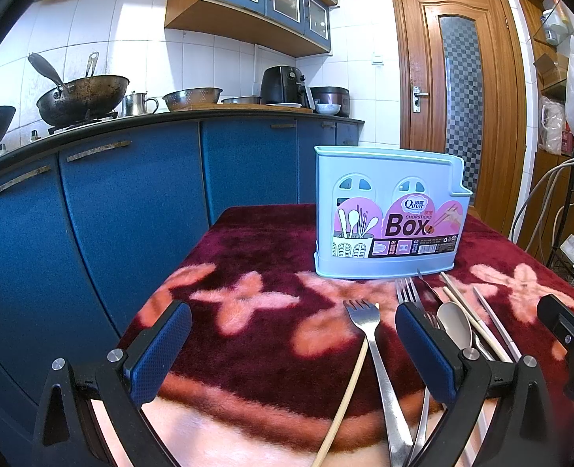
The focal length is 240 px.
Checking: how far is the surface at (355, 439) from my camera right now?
99mm
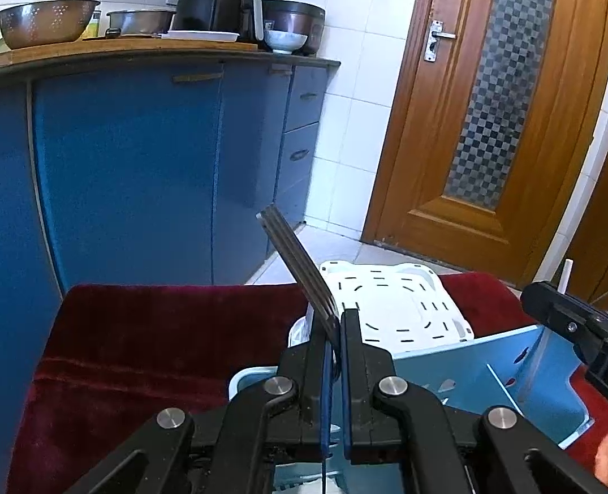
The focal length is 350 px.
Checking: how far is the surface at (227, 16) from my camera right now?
851mm
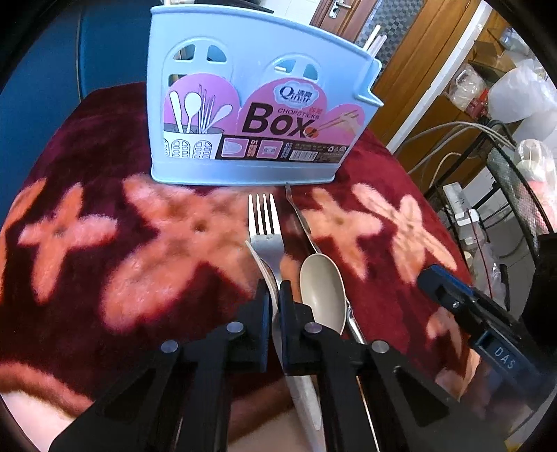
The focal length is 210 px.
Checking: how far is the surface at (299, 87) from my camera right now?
116mm
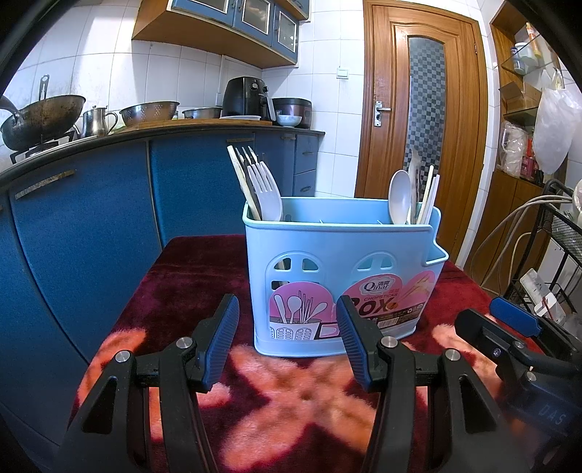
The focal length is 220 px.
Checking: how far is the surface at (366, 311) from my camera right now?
182mm
